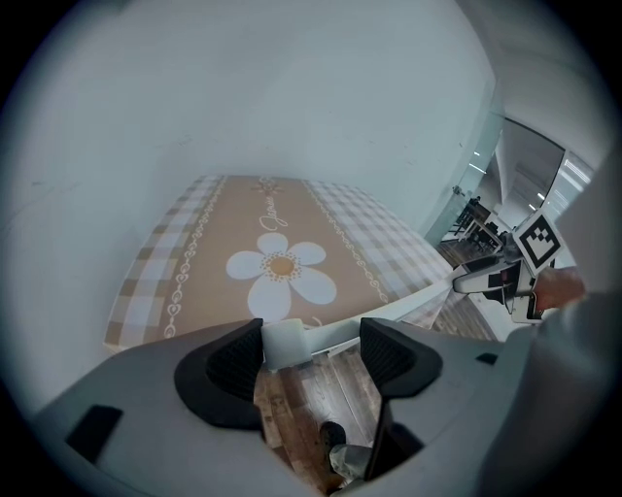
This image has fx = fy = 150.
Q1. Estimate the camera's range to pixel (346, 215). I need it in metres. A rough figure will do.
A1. 0.41 metres

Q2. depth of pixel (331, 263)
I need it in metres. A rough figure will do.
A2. 0.24 metres

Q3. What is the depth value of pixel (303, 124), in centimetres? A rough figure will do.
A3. 51 centimetres

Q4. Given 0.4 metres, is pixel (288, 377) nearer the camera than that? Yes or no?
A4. No

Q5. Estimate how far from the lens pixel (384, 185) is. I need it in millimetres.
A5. 860 millimetres

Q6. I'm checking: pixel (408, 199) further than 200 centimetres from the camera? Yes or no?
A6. No

